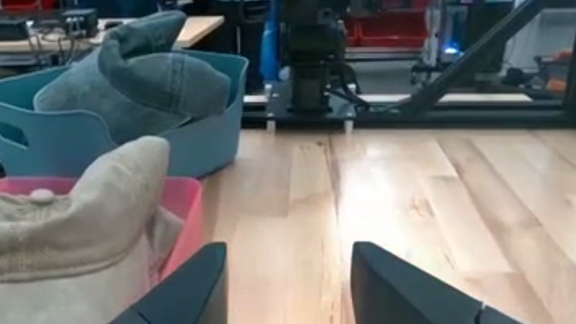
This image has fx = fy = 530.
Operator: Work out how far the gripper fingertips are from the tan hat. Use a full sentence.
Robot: From the fingertips, the distance to the tan hat comes to 20.7cm.
